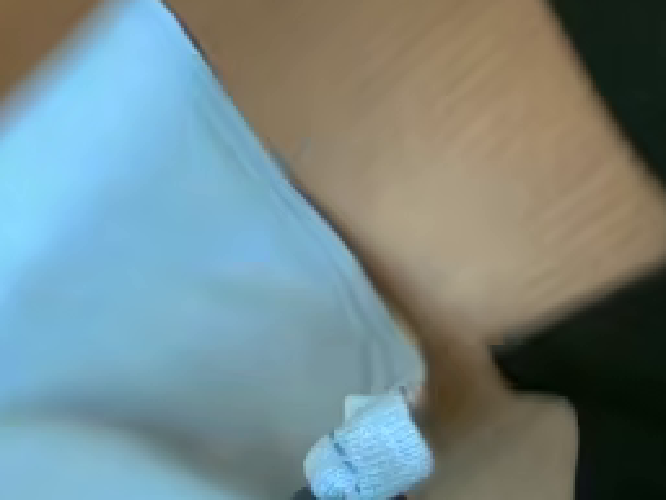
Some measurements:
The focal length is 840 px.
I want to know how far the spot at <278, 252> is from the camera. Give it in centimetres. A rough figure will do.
46 cm.

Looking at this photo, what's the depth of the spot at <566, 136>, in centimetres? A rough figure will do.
43 cm.

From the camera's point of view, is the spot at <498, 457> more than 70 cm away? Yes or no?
No.

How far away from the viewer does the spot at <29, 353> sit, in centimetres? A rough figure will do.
48 cm.

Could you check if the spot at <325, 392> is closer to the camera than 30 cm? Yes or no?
No.

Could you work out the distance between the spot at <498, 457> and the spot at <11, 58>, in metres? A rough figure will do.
0.37 m.

